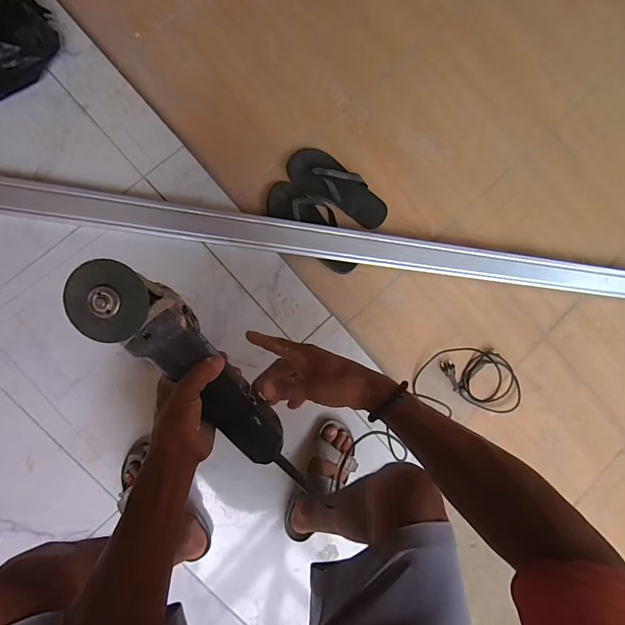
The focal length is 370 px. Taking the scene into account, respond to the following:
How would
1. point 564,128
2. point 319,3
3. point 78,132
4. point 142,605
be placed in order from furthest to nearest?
point 564,128 → point 319,3 → point 78,132 → point 142,605

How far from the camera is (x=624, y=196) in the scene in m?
1.009

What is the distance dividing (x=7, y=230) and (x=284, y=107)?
64.1 cm

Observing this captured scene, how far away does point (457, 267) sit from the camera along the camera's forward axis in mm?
919

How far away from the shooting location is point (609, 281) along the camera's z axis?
924 mm

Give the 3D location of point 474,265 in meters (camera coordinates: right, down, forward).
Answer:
(0.400, -0.117, 0.916)

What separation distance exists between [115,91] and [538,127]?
3.361ft

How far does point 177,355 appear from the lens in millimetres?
401

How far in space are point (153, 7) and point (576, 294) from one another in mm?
1215

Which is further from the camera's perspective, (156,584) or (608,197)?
(608,197)

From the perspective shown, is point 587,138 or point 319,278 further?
point 587,138

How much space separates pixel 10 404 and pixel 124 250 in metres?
0.381

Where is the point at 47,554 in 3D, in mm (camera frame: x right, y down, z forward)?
(-311, 284, 435)

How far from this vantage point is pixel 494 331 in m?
0.949

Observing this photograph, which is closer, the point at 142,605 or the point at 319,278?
the point at 142,605

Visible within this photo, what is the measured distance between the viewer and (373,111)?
2.924 feet

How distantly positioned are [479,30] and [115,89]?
858mm

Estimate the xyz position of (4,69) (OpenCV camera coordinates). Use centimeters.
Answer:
(-56.2, -44.4, 67.6)

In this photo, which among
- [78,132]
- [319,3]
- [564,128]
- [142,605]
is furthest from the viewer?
[564,128]

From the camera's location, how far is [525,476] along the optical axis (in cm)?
32.1

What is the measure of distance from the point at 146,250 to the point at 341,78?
60.2cm

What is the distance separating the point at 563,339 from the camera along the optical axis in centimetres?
96.5

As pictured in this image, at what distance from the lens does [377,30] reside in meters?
0.858
